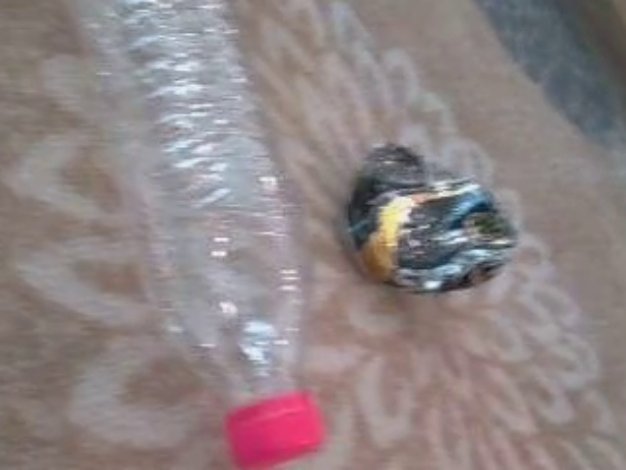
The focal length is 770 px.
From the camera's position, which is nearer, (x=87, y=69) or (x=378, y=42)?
(x=87, y=69)

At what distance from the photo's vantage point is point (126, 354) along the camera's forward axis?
0.265 metres

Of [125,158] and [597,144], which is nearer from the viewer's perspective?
[125,158]

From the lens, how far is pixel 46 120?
293 millimetres

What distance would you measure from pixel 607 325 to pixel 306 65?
335mm

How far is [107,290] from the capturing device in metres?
0.273

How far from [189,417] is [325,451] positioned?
6.8 cm

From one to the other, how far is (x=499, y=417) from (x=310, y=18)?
270 mm

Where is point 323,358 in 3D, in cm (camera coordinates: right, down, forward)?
(0.5, 5.5, 33.9)

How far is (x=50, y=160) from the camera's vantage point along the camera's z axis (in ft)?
0.935

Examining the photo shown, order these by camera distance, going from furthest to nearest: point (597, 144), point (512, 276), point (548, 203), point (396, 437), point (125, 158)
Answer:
point (597, 144) → point (548, 203) → point (512, 276) → point (396, 437) → point (125, 158)

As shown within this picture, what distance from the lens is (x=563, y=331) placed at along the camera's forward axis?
547mm

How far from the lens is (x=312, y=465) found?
0.985 ft

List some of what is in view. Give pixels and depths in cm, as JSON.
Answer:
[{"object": "small dark wrapper", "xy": [426, 227], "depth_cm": 40.1}, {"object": "red cap", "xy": [274, 427], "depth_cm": 24.0}]

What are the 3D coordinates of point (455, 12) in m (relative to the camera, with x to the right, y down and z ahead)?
(0.130, -0.200, 0.718)

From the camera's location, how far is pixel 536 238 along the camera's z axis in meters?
0.595

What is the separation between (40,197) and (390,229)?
0.179 m

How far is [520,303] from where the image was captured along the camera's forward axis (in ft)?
1.694
